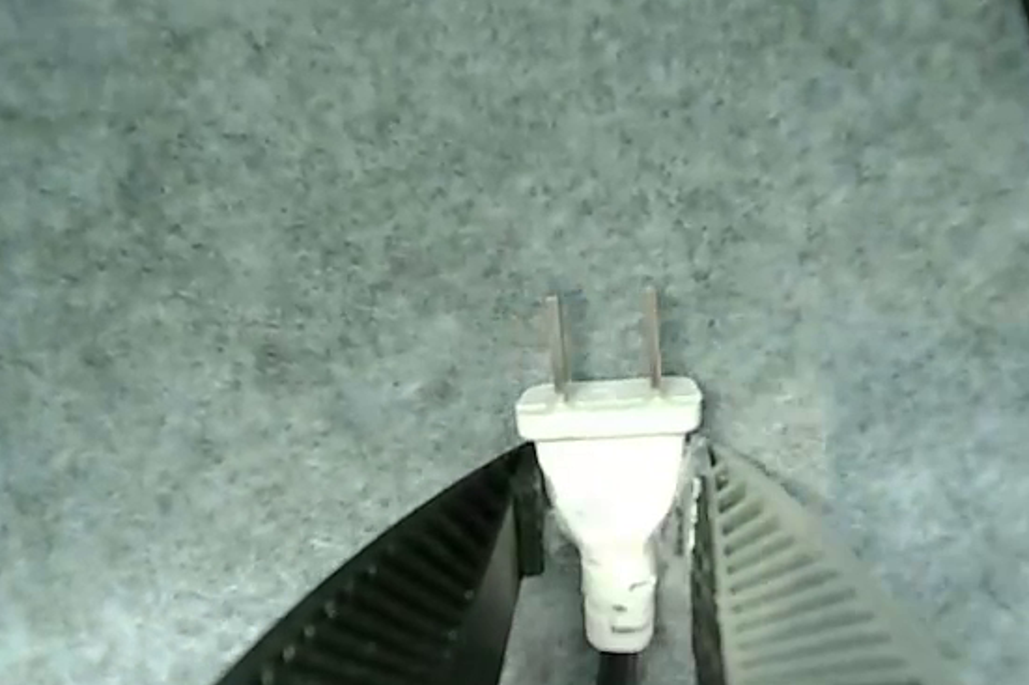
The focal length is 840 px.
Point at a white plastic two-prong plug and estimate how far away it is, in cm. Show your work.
Position in the image: (609, 437)
Edge pixels: (537, 451), (679, 482)
Size in the image = sqrt((679 - 537)^2 + (482 - 451)^2) = 145 px
Actual size ≈ 1.9 cm
Depth = focal length * actual size / size in the image = 840 * 1.9 / 145 = 11.0 cm
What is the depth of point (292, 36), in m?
0.103
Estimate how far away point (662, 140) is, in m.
0.103
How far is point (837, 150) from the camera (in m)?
0.102
